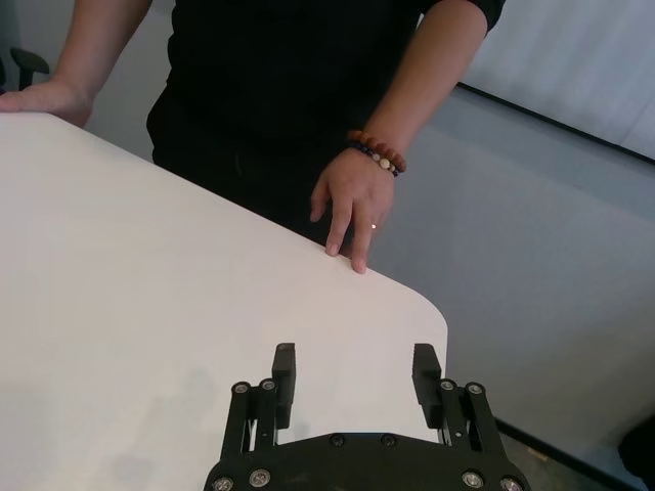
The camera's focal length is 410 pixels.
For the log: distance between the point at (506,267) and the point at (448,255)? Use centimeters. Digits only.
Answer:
17.5
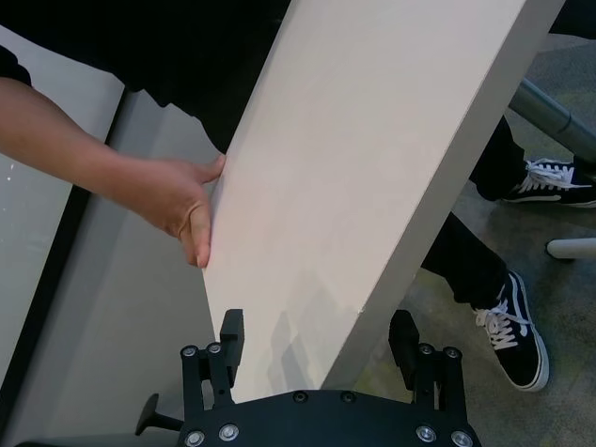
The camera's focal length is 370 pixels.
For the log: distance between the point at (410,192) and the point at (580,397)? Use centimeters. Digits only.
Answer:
85.2
